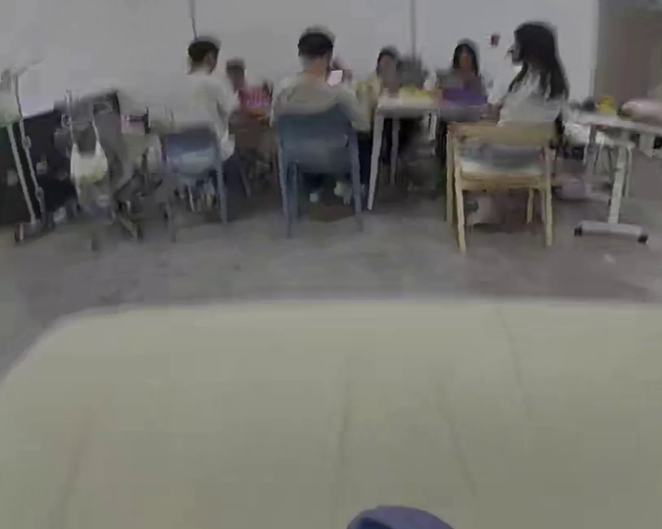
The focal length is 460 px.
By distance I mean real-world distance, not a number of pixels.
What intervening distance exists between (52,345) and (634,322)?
1388 mm

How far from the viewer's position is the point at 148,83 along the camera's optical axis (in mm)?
5523

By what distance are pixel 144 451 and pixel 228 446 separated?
147mm

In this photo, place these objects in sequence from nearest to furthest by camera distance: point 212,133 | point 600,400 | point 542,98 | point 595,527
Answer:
point 595,527, point 600,400, point 542,98, point 212,133

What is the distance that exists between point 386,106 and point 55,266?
107.15 inches

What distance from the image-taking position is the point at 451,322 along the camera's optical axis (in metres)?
0.89

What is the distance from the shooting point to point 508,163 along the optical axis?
2326mm

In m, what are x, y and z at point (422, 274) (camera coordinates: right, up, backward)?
(0.440, -0.046, -2.214)

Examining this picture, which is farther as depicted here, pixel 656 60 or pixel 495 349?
pixel 656 60

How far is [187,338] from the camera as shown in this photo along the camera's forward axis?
972 millimetres

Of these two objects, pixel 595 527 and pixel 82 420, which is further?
pixel 82 420

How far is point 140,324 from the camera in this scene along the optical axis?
1.07 m

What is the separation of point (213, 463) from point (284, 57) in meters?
5.32

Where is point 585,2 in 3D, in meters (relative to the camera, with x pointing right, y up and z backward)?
(2.591, 3.178, -4.238)

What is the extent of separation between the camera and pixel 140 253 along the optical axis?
3.13m

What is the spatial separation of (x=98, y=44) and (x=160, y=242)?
13.190ft

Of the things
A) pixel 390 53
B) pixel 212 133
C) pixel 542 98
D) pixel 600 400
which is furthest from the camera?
pixel 390 53

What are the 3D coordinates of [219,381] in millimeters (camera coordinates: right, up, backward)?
(-207, -202, -807)

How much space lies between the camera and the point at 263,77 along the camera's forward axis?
5.30 meters

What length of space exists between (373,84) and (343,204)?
42.89 inches

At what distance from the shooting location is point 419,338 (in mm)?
849

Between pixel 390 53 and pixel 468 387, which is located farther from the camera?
pixel 390 53

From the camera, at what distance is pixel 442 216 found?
9.841 feet
